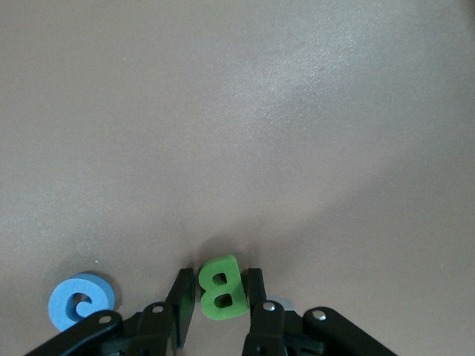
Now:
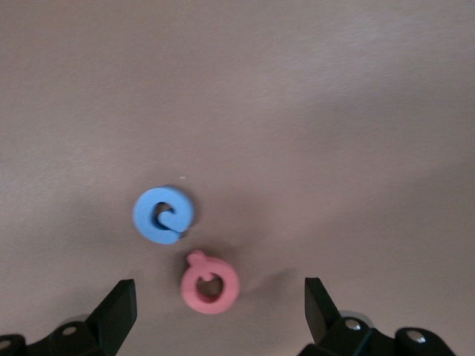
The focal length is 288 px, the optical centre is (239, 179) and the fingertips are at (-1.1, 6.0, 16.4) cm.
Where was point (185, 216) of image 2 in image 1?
[103, 303]
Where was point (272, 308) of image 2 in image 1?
out of view
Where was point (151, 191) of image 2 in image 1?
[64, 284]
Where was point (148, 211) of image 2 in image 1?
[64, 305]
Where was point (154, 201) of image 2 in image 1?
[69, 293]
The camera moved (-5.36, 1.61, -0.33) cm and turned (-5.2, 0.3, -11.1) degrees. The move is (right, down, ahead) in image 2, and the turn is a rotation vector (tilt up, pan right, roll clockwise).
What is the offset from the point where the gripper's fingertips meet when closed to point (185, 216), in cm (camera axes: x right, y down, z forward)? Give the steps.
Match in image 1: (103, 303)
Lens distortion: small
Corrected for the turn = (103, 303) rotated by (5.2, -0.3, 11.1) degrees = (87, 246)
Disparity in x = 87 - 185 = -98 px
Pixels from centre = 87 - 239 = -152 px
Depth = (focal length * move right - pixels from centre * move ahead) / disparity = (288 * (-5.36) - (-152) * (-0.33)) / (-98) = (-1543.68 - 50.16) / (-98) = -1593.84 / (-98) = 16.3 cm
Right of the camera = (x - centre x) * depth / focal length = (185 - 239) * 16.3 / 288 = -3.1 cm
Down from the camera = (y - centre y) * depth / focal length = (216 - 179) * 16.3 / 288 = 2.1 cm
From the fingertips = (right, down, depth) - fingertips = (-3.1, 2.1, 16.3) - (-1.1, 6.0, 16.4) = (-2.0, -3.9, -0.1) cm
Between the fingers? no
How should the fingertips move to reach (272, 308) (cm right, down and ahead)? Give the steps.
Match in image 1: out of view, so can't triangulate
Estimated depth: about 17.5 cm
Right of the camera = (x - centre x) * depth / focal length = (272 - 239) * 17.5 / 288 = 2.0 cm
Down from the camera = (y - centre y) * depth / focal length = (308 - 179) * 17.5 / 288 = 7.8 cm
From the fingertips = (right, down, depth) - fingertips = (2.0, 7.8, 17.5) - (-1.1, 6.0, 16.4) = (3.1, 1.8, 1.1) cm
Between the fingers? no
